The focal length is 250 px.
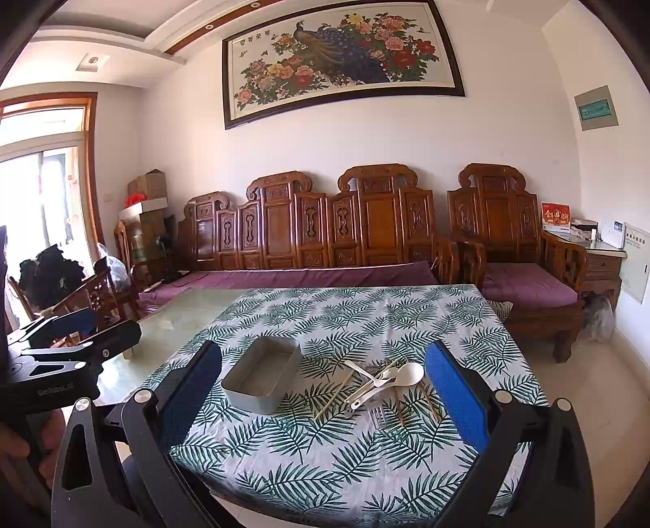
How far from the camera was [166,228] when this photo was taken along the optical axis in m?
1.989

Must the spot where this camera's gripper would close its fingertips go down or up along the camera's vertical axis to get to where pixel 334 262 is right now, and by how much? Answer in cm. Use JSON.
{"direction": "up", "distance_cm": 11.6}

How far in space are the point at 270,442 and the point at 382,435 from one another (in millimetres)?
197

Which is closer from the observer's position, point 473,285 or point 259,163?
point 473,285

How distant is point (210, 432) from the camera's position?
1.243ft

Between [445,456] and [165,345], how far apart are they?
2.721 feet

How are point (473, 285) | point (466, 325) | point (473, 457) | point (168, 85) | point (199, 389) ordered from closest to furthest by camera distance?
1. point (199, 389)
2. point (473, 457)
3. point (466, 325)
4. point (473, 285)
5. point (168, 85)

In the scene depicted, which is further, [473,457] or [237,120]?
[237,120]

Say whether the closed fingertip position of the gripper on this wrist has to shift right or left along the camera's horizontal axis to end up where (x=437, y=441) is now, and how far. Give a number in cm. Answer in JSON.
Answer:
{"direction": "right", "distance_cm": 19.0}

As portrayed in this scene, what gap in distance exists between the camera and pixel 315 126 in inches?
60.17

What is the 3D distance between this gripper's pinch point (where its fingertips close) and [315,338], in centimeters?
57.0

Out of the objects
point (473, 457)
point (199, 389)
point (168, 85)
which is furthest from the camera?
point (168, 85)

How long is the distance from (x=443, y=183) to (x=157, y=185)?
2421 mm

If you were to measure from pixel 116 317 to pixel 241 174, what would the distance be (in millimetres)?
1433

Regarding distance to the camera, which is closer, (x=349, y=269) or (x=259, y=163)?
(x=349, y=269)

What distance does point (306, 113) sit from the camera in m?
1.509

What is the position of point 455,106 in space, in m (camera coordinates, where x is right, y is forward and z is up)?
(0.883, 1.221, 1.124)

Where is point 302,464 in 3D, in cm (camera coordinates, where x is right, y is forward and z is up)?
(-3.5, 31.8, -30.8)

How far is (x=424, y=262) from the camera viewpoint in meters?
1.461

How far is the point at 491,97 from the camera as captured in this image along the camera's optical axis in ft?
3.616

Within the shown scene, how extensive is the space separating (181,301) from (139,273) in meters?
0.988

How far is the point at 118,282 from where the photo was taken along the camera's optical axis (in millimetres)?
1532

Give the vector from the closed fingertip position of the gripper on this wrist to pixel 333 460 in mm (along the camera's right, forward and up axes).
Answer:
(15, 194, -264)

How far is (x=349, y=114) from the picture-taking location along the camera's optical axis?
4.738 ft

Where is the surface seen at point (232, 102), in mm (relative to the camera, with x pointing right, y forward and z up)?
(-729, 1571, 1386)

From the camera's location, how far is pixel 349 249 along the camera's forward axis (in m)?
1.614

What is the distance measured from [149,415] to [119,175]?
282.0 cm
